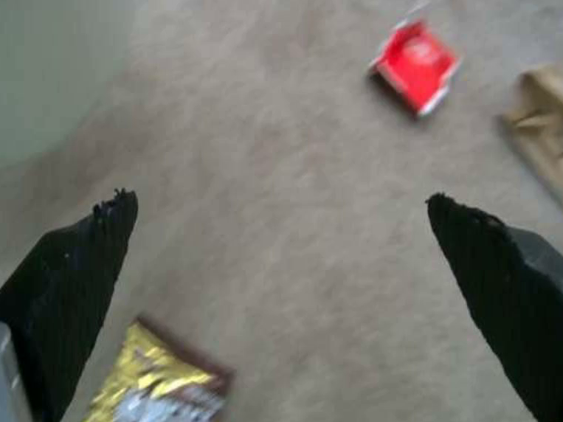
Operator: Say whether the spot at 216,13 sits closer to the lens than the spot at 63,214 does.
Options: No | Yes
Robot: No
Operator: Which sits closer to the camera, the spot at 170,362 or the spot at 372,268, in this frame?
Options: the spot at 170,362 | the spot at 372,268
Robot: the spot at 170,362
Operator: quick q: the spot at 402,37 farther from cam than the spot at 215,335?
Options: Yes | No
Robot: Yes
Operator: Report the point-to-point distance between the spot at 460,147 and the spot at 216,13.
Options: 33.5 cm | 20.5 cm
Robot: 33.5 cm
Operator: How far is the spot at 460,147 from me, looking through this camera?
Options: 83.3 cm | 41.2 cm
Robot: 41.2 cm
